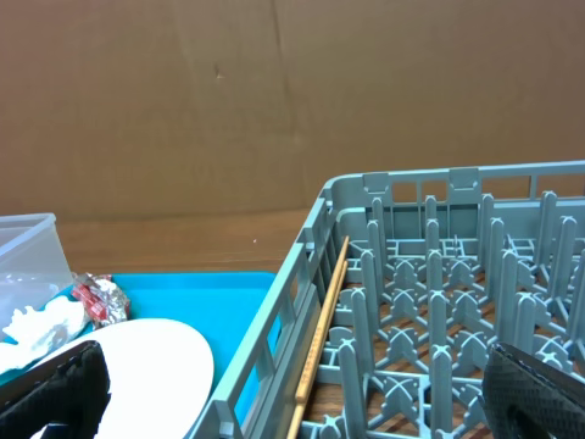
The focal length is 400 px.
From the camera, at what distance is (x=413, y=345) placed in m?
0.308

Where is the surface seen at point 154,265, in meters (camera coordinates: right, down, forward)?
(-0.195, 0.064, 0.557)

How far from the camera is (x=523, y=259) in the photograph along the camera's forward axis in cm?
40.3

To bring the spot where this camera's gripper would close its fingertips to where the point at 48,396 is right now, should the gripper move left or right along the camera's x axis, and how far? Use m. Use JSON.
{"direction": "left", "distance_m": 0.046}

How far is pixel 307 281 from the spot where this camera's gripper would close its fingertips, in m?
0.240

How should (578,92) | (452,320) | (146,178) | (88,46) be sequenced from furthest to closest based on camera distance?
1. (146,178)
2. (88,46)
3. (578,92)
4. (452,320)

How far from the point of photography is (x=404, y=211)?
1.481 feet

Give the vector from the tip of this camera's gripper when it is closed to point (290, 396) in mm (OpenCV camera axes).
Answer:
(-1, 87, 175)

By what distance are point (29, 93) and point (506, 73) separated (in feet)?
2.420

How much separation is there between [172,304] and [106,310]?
71mm

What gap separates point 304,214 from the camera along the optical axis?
24.71 inches

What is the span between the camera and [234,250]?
560mm

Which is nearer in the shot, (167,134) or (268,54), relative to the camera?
(268,54)

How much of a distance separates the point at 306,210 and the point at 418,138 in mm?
203

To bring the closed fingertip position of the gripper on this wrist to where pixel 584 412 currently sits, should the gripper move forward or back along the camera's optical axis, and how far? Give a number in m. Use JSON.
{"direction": "back", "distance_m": 0.032}

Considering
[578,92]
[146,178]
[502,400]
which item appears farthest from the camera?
[146,178]

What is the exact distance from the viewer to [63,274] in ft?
1.654

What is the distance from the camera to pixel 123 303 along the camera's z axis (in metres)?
0.424

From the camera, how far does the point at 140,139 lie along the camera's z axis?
2.154 feet

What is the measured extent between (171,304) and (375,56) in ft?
1.332

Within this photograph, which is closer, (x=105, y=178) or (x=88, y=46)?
(x=88, y=46)

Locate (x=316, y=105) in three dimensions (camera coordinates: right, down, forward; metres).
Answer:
(0.034, -0.164, 0.567)

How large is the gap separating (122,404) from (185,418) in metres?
0.068

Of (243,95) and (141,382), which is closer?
(141,382)

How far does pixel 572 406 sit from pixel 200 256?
52.3 centimetres

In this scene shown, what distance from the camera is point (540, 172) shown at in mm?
394

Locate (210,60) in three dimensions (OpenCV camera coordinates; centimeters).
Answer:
(-11.9, -23.1, 57.1)
